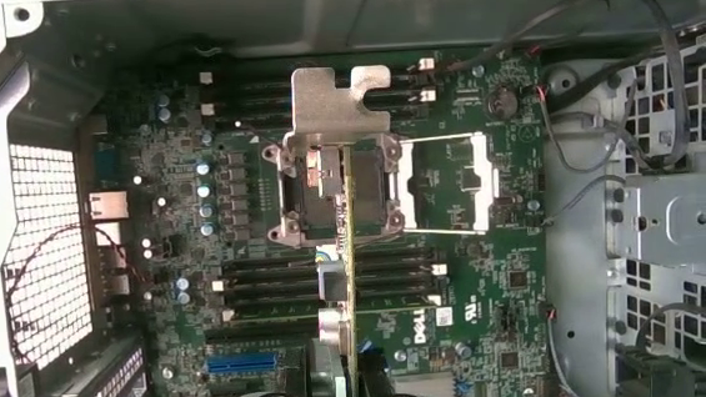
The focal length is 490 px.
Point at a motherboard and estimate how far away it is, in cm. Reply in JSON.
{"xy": [233, 242], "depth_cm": 33.9}
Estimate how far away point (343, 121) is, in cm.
13.2
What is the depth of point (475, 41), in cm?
32.6
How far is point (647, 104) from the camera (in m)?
0.33
